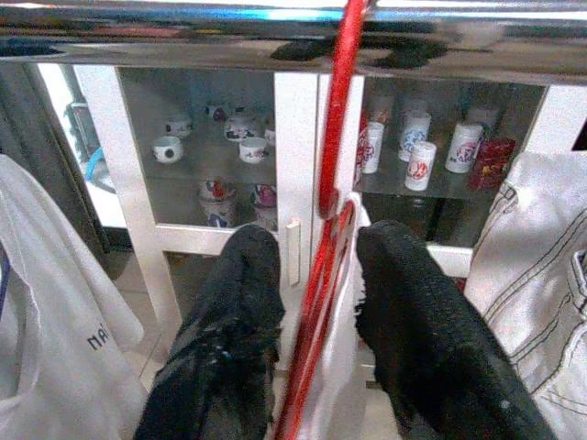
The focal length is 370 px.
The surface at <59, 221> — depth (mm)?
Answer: It's 371 millimetres away.
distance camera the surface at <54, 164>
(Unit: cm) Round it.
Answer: It's roughly 96 centimetres from the lens.
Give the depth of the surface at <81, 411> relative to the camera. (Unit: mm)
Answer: Roughly 358 millimetres from the viewpoint.
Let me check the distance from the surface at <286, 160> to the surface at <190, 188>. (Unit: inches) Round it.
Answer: 12 inches or so.
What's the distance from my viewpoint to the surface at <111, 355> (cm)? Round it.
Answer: The surface at <111, 355> sits about 42 centimetres away.
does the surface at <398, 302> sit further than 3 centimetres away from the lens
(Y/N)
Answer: Y
